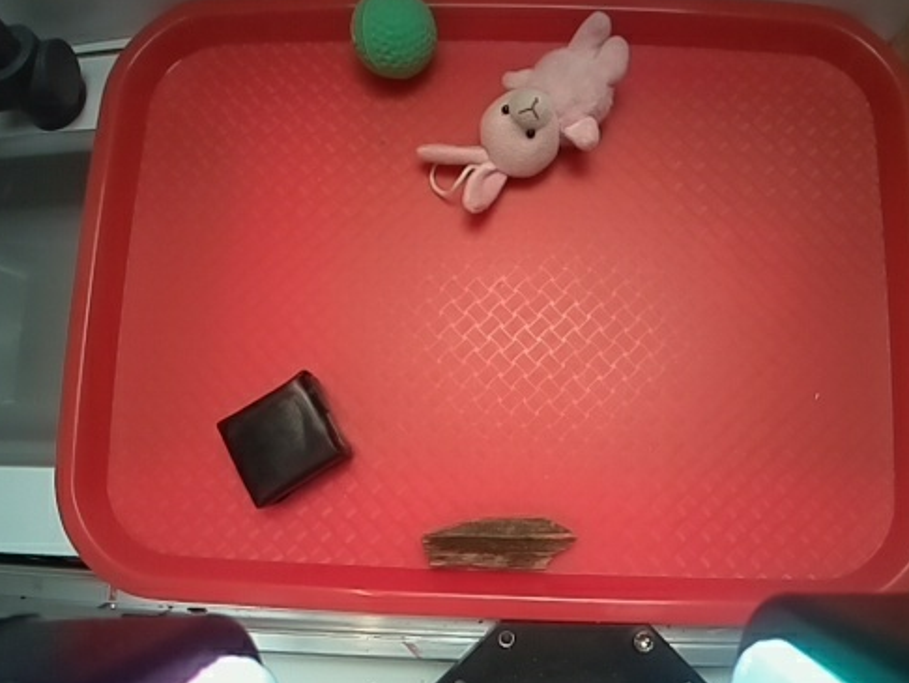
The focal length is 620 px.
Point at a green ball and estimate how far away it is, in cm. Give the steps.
Pixel: (393, 29)
Endpoints: (352, 32), (436, 32)
Apparent size = 436 - 352 = 84 px
Actual size ≈ 4.2 cm
Distance = focal length · actual size / apparent size = 620 · 4.2 / 84 = 31.0 cm
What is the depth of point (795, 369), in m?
0.29
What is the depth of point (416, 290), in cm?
30.1
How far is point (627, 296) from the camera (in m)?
0.30
